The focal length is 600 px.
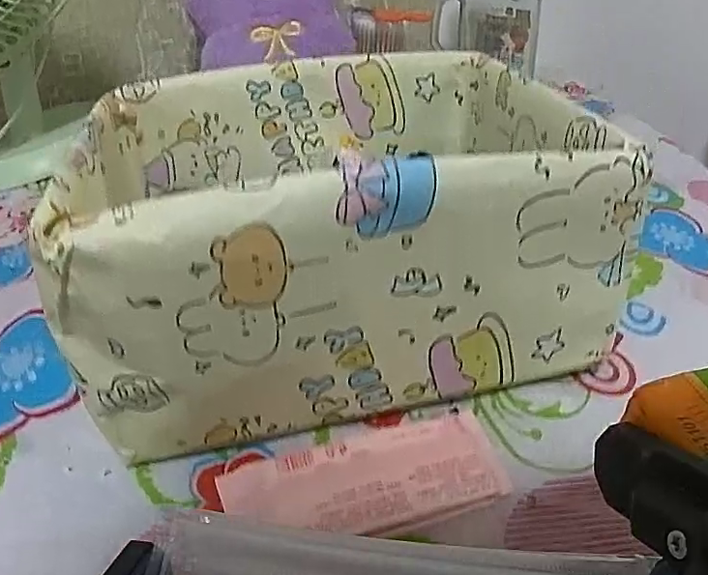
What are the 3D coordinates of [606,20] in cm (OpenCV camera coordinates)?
(30.0, -34.4, 64.0)

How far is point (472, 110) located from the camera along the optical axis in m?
0.30

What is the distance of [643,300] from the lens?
0.27 meters

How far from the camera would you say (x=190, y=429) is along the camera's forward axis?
187mm

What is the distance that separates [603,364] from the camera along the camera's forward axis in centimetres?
23.4

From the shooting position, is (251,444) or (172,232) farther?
(251,444)

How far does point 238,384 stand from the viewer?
17.8 cm

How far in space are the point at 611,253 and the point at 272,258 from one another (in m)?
0.12

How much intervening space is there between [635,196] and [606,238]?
18 millimetres

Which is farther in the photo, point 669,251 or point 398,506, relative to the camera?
point 669,251

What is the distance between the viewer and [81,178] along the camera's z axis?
0.19 metres

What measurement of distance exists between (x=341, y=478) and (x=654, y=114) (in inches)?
29.41

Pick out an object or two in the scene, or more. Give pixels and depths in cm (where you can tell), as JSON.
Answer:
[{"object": "glass jar", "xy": [502, 6]}, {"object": "pink tissue pack", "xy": [361, 484], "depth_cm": 18.0}, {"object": "yellow cartoon-print fabric bin", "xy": [340, 284], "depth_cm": 16.9}]

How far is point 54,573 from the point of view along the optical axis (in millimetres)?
162

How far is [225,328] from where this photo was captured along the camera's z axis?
0.16 meters

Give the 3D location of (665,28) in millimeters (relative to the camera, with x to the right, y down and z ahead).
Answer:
(394, -359, 653)

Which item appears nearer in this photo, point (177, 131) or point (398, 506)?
point (398, 506)

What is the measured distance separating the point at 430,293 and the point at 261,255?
5.5 centimetres
